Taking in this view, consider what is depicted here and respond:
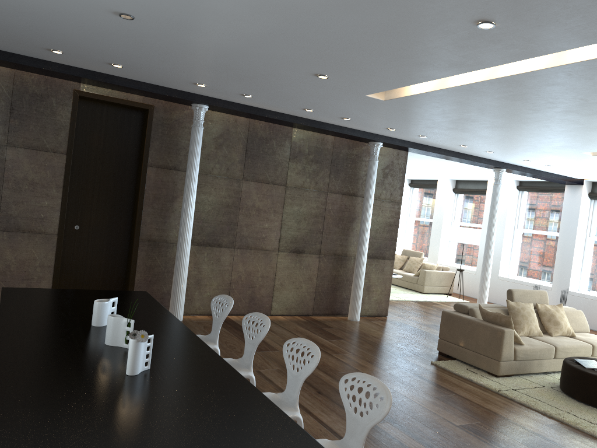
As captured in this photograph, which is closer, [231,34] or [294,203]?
[231,34]

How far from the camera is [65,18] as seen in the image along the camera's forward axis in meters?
4.24

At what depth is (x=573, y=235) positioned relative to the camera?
10.8 meters

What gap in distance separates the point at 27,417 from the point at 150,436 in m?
0.50

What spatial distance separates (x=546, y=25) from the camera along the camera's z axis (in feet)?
10.6

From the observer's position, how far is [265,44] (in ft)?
14.0

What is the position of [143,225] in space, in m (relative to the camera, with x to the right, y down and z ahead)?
(-2.07, 0.02, 6.90)

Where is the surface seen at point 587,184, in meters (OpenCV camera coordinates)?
(6.05, -0.82, 10.81)

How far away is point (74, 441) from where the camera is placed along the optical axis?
1900mm

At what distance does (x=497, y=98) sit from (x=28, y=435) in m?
4.80

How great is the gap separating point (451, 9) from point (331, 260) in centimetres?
560

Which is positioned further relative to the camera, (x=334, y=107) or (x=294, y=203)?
(x=294, y=203)

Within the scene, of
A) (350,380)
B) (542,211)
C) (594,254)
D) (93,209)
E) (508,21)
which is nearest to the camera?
(350,380)

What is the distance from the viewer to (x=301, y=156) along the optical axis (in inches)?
314

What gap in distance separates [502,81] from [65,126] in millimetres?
4998

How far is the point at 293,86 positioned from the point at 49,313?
336 centimetres

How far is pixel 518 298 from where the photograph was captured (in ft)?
23.3

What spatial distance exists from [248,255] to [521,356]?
3.88 metres

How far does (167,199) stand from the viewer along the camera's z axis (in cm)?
702

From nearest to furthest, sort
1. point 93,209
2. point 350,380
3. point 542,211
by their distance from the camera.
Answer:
point 350,380 < point 93,209 < point 542,211

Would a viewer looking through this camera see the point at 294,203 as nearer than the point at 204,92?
No

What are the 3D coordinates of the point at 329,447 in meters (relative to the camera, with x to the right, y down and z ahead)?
(0.17, 1.20, 2.77)

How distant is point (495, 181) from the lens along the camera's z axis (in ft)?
32.1
